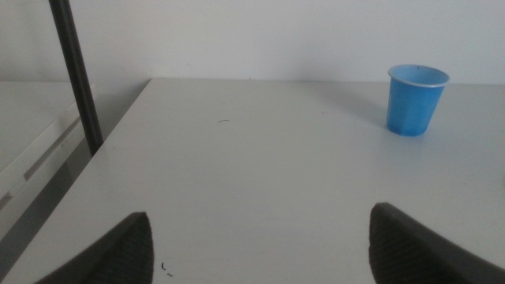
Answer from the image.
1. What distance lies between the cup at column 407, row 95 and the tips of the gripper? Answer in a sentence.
I'd put it at 375 mm.
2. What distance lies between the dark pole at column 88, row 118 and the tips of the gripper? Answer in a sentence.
I'd put it at 390 mm.
